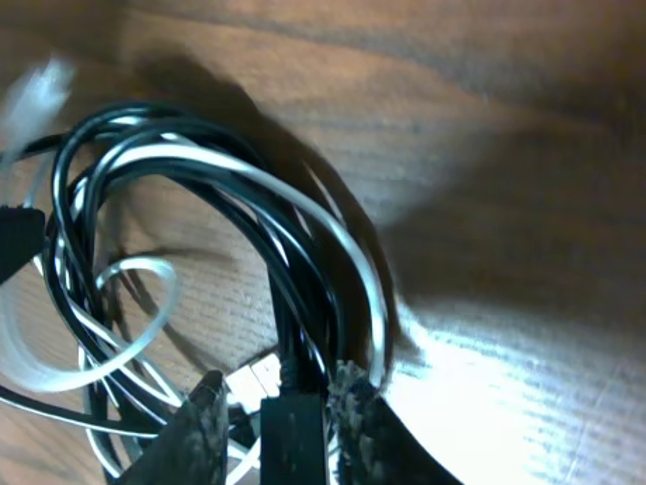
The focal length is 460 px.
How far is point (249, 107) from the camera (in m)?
0.120
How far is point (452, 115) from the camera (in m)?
0.095
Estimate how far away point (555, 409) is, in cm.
9.9
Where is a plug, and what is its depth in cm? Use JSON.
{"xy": [292, 412], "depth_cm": 10.1}
